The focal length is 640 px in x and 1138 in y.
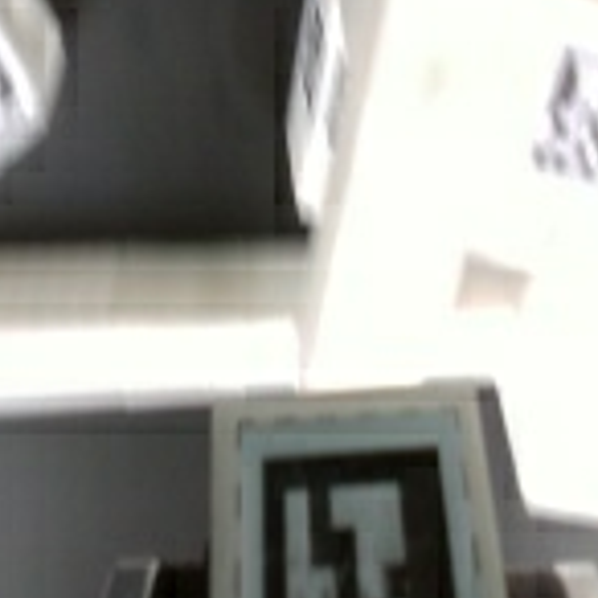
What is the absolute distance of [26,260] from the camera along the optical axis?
0.931 ft

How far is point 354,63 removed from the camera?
164 mm

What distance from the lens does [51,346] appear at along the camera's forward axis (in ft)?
0.897

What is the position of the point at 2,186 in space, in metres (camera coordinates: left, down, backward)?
(0.126, -0.027, -0.278)

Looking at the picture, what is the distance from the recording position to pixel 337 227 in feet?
0.552

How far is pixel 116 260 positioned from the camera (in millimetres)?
283

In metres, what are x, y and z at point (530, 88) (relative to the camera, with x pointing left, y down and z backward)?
(-0.054, -0.028, -0.150)

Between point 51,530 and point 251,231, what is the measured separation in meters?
0.165

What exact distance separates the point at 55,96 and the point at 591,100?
0.663 ft

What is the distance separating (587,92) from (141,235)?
196 mm

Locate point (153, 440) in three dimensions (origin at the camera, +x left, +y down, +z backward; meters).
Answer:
(0.076, 0.041, -0.341)

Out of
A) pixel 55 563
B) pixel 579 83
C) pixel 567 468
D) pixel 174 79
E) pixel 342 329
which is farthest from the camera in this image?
pixel 55 563

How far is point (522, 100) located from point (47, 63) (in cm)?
16.4

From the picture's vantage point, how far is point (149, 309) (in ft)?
0.894

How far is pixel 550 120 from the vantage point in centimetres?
15.4

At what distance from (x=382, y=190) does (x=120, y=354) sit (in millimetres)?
153

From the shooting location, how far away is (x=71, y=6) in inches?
9.74

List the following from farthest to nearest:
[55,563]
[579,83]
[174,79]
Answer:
[55,563]
[174,79]
[579,83]

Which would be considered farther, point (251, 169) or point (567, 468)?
point (251, 169)

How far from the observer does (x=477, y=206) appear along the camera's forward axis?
0.164 metres

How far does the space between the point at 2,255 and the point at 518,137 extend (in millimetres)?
224

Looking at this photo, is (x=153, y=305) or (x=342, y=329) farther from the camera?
(x=153, y=305)

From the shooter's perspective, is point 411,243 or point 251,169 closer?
point 411,243
